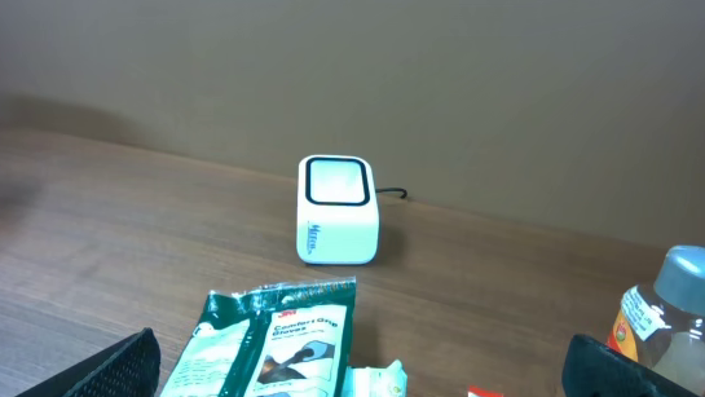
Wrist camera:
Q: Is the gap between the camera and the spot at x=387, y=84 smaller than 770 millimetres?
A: yes
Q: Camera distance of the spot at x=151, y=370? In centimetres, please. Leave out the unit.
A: 9.3
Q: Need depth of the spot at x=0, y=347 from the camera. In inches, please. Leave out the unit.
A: 13.0
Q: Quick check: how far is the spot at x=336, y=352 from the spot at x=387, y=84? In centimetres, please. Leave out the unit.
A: 41.0
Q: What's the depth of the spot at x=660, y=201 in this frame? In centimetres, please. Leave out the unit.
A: 54.4
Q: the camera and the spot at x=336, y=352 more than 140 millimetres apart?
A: yes
